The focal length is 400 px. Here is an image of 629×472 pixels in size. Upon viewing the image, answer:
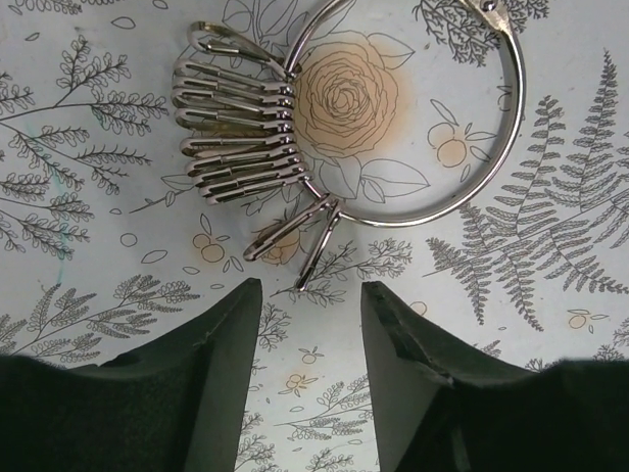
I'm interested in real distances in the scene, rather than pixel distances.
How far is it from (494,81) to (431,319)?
0.315 feet

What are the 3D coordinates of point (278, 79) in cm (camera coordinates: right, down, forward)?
(-1.2, -5.2, 13.2)

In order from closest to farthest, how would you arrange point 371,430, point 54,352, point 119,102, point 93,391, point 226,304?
1. point 93,391
2. point 226,304
3. point 119,102
4. point 54,352
5. point 371,430

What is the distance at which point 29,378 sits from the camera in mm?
35

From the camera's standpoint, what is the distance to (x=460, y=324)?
17.1 centimetres

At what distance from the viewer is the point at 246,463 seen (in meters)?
0.200

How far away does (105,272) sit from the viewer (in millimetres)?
157

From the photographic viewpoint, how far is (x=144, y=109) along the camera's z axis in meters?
0.134

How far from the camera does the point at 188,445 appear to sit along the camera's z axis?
67 millimetres

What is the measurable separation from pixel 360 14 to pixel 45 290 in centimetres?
15.8

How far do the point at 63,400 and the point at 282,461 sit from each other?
0.189m

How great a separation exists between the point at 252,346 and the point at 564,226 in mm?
128

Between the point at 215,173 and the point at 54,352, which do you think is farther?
the point at 54,352

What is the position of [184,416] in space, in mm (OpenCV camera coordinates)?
(-21, 29, 65)

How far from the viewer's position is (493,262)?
0.159 m

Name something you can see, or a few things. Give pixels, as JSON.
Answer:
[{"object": "keyring", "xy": [518, 111]}]

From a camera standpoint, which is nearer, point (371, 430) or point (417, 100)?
point (417, 100)

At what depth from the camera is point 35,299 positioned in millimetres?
161
